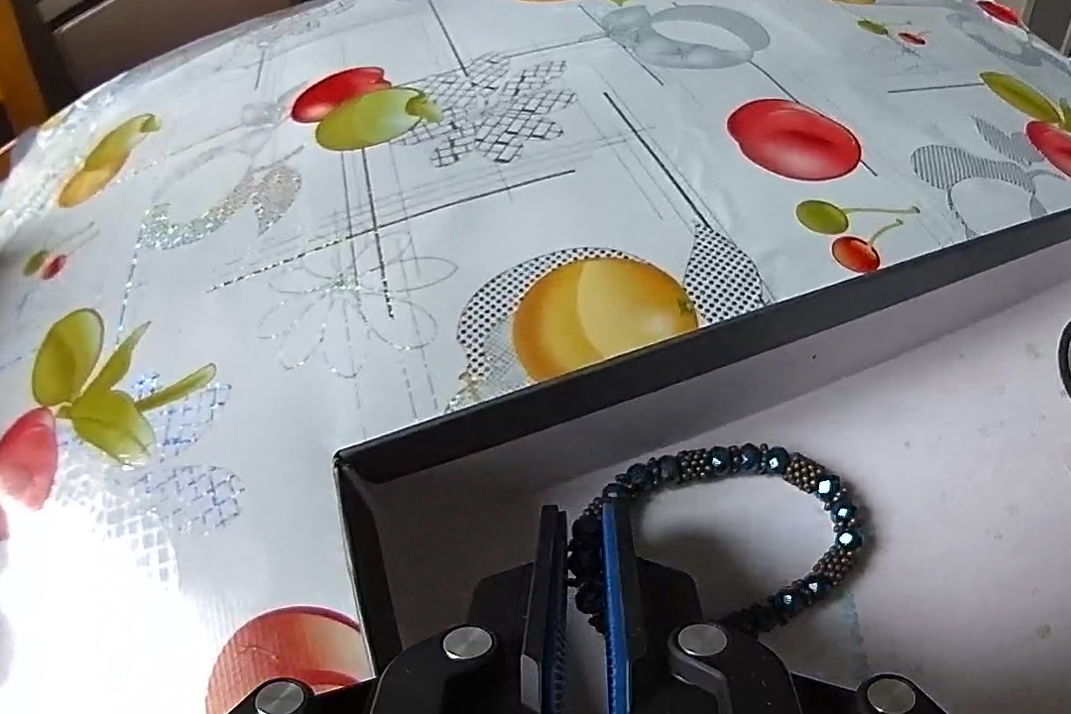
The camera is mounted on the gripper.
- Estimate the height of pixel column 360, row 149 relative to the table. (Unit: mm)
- Pixel column 360, row 149 is 0 millimetres above the table.
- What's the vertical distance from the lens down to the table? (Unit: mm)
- The lens's height over the table is 138 millimetres.
